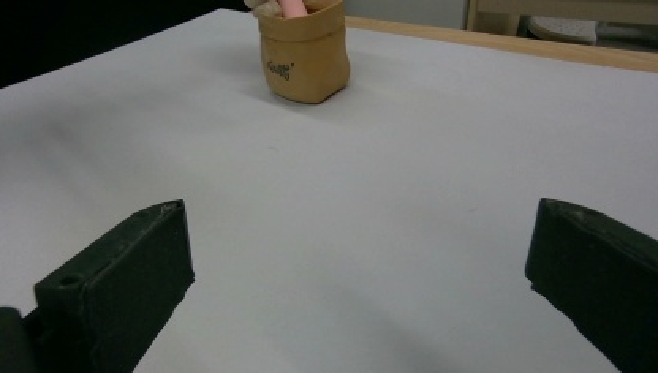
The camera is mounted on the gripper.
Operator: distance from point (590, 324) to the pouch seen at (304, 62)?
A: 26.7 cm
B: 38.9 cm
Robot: A
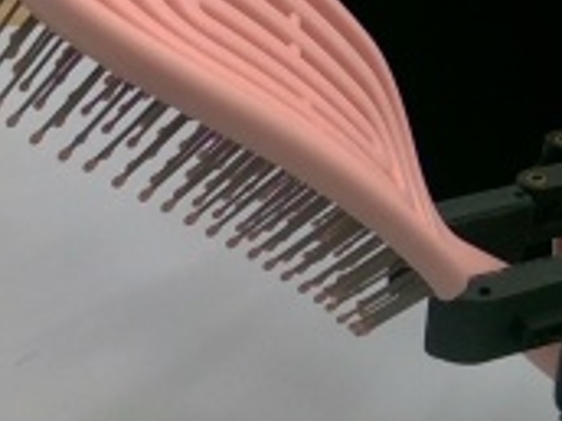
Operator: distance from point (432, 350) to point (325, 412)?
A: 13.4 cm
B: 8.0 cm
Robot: A
